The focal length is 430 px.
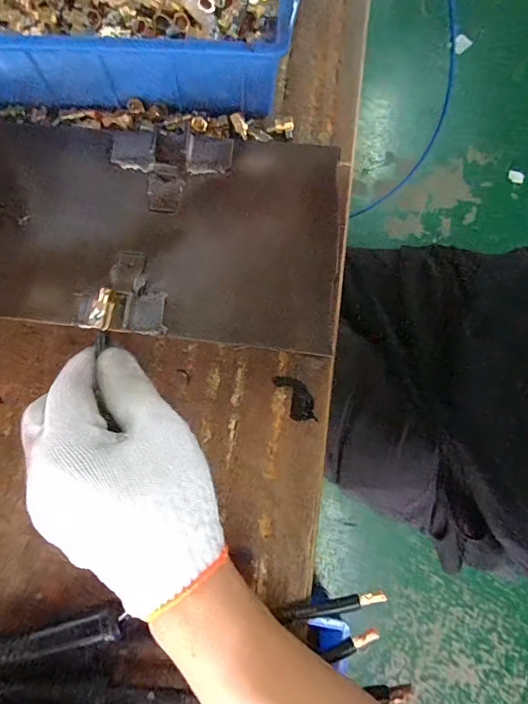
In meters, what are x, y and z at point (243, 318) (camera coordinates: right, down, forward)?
(-0.016, -0.027, 0.331)

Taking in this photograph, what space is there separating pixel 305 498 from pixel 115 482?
0.530ft

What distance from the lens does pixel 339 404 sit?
0.445 meters

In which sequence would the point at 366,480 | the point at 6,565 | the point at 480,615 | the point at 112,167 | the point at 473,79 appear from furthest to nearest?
the point at 473,79
the point at 480,615
the point at 366,480
the point at 112,167
the point at 6,565

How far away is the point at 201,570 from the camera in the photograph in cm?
22.0

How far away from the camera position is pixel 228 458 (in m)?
0.330

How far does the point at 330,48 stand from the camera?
15.44 inches

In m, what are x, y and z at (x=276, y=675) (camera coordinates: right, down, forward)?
(0.005, 0.157, 0.227)

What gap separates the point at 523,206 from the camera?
3.935 ft

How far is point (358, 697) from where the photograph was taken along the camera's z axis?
27.7 centimetres

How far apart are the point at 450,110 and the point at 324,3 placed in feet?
3.326

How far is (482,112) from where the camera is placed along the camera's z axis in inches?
47.76

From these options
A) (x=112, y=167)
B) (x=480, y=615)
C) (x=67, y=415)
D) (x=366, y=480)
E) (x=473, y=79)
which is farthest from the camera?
(x=473, y=79)

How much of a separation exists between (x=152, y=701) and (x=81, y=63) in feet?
1.454

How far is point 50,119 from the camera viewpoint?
35.7cm

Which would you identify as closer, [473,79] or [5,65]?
[5,65]

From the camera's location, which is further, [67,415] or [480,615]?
[480,615]

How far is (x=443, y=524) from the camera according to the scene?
1.481 feet

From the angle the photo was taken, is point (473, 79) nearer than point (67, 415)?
No

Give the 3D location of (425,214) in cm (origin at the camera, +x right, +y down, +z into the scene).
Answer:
(44.9, -39.0, 119.3)

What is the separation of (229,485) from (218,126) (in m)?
0.297

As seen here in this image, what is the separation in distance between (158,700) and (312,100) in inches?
18.72

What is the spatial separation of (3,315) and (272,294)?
0.683 feet
